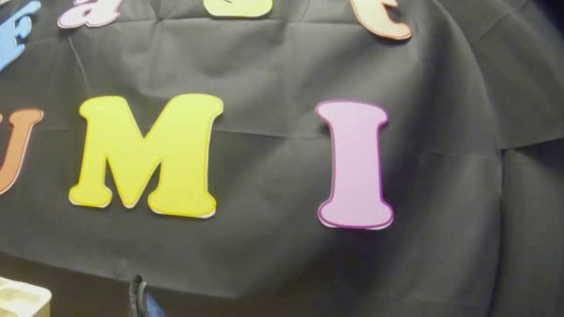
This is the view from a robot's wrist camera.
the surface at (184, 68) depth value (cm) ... 71
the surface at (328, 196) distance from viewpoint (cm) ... 61
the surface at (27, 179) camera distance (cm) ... 59
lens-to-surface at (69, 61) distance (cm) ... 71
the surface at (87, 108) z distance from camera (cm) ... 66
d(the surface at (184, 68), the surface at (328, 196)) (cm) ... 47
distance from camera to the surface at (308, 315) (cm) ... 59
